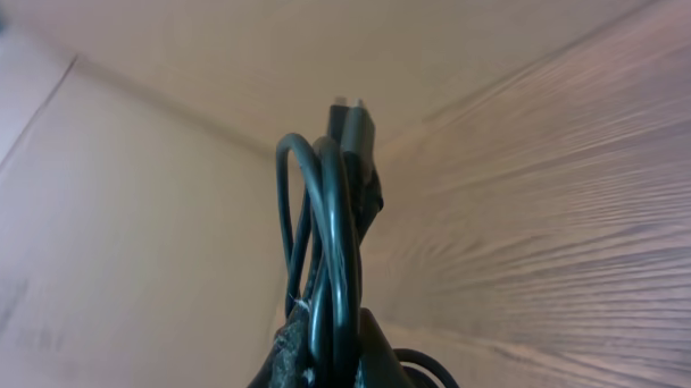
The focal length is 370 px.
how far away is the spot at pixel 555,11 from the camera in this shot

435 millimeters

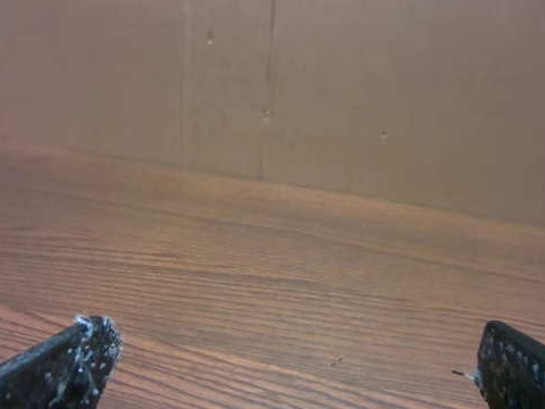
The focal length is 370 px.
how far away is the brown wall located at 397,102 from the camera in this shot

550 millimeters

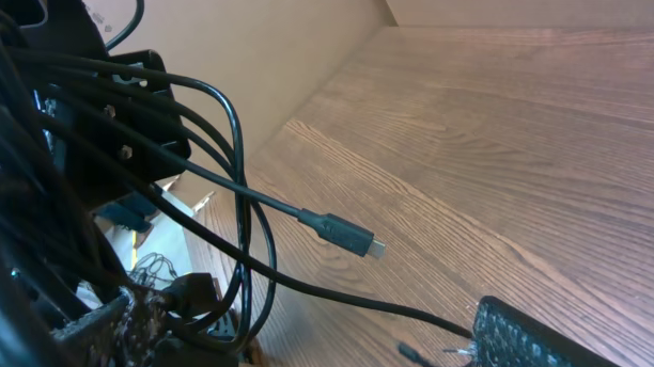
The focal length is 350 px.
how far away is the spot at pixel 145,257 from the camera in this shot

2947 millimeters

